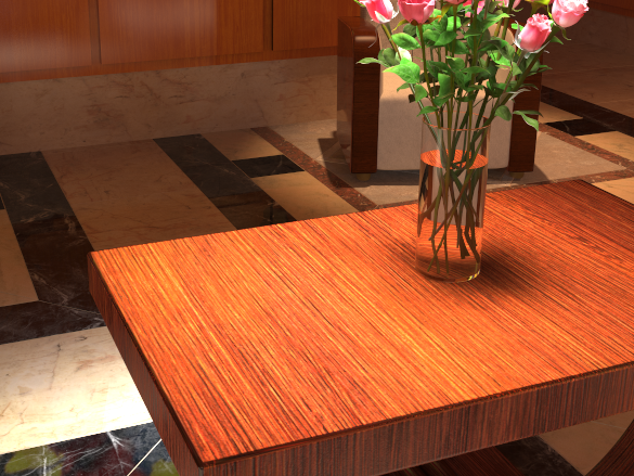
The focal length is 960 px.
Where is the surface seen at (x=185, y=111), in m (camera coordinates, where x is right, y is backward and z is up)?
(-0.60, -4.35, 0.58)

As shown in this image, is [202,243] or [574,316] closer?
[574,316]

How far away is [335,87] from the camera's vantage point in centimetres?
463

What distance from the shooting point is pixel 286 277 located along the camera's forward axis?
69.1 inches

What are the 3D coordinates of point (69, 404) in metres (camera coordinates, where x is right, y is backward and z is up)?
(-0.59, -2.32, -0.40)

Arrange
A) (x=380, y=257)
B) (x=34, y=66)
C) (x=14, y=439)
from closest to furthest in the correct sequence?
(x=380, y=257)
(x=14, y=439)
(x=34, y=66)

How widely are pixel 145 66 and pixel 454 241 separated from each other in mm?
2772

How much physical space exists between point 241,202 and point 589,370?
226 centimetres

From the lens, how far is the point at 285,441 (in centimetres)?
129

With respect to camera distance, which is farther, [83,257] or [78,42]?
[78,42]

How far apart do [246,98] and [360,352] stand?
10.1ft

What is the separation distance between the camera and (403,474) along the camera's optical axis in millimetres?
1941

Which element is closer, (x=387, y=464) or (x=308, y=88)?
(x=387, y=464)

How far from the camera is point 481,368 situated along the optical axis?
1476mm

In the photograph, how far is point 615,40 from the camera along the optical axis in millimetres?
6294

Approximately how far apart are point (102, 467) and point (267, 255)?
2.13 ft

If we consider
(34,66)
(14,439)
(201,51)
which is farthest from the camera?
(201,51)

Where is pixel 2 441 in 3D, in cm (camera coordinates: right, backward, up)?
(-71, -218, -46)

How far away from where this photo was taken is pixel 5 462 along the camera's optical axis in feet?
6.93

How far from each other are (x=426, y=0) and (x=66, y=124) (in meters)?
2.98

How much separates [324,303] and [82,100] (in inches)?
109

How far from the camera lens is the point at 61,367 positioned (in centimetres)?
248

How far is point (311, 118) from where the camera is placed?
4632 millimetres
